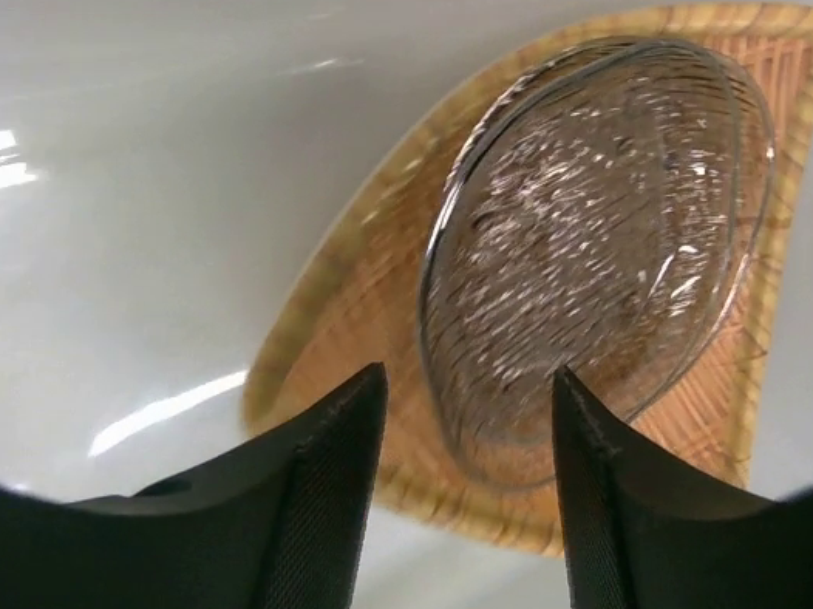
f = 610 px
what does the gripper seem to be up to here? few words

picking or placing a clear dish

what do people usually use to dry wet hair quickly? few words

a hair dryer

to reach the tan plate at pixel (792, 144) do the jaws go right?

Yes

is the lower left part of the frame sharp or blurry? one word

blurry

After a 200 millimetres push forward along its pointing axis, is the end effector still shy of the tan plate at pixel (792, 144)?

No

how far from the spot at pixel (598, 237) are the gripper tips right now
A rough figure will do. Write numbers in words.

Eighty-six millimetres

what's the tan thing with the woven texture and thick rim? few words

a wicker basket or tray

